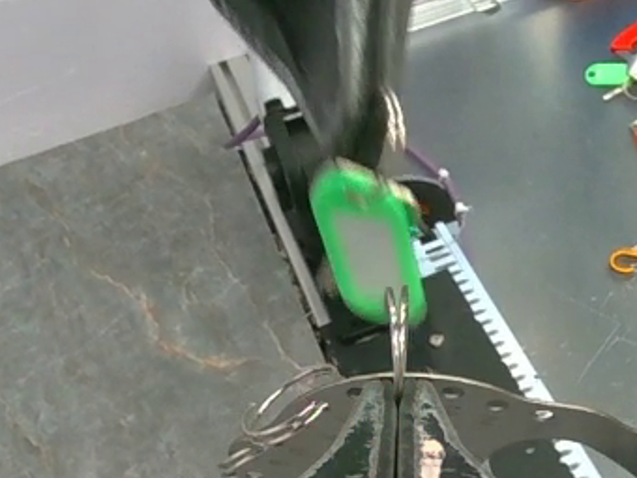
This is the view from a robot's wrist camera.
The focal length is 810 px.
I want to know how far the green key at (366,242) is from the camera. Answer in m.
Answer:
Maybe 0.176 m.
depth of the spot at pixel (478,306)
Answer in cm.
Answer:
Somewhere near 60.3 cm.
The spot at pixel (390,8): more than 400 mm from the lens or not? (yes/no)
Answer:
no
